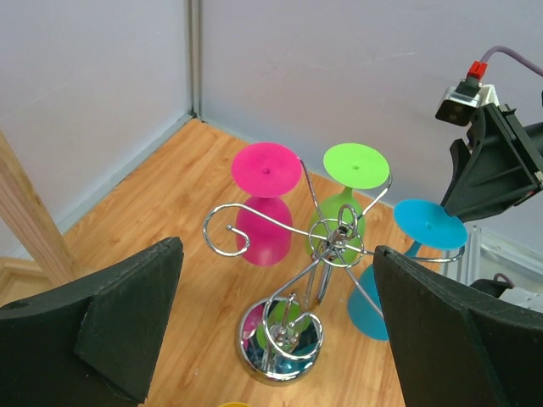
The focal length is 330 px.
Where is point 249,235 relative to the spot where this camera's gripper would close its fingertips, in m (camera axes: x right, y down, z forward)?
(-0.033, 0.018, 0.273)

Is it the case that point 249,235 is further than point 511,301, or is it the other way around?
point 511,301

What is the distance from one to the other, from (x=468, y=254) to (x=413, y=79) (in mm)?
422

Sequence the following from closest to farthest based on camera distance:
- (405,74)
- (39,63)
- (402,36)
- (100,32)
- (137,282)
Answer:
(137,282) → (39,63) → (100,32) → (402,36) → (405,74)

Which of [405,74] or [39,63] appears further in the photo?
[405,74]

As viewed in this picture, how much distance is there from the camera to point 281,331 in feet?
1.809

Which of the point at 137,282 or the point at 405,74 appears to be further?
the point at 405,74

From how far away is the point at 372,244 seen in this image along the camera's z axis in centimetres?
73.6

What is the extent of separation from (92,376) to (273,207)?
33.2cm

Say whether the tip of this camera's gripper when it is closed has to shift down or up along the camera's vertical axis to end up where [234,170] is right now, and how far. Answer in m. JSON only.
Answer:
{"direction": "up", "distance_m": 0.056}

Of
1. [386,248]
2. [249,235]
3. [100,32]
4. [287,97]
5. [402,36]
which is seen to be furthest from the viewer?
[287,97]

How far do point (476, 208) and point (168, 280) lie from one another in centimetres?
32.4

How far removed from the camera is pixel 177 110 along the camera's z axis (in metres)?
0.877

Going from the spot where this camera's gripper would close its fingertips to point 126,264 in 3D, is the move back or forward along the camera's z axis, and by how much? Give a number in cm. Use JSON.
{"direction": "back", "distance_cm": 4.2}

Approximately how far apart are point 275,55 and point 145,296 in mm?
727

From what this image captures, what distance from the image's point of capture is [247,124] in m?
0.903

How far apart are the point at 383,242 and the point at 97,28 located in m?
0.689

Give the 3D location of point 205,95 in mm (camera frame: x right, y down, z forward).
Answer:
(-193, -302, 897)

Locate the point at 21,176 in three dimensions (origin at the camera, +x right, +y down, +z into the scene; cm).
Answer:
(-26.1, -3.0, 33.5)

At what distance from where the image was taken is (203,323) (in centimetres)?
57.0

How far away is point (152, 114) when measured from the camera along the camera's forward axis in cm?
78.2

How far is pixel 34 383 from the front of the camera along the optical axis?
64 mm

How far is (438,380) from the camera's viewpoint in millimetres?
88

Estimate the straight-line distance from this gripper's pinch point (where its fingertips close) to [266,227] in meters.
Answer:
0.260

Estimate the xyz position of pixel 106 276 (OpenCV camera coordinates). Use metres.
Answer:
(-0.050, 0.021, 0.097)

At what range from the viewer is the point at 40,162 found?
1.819ft
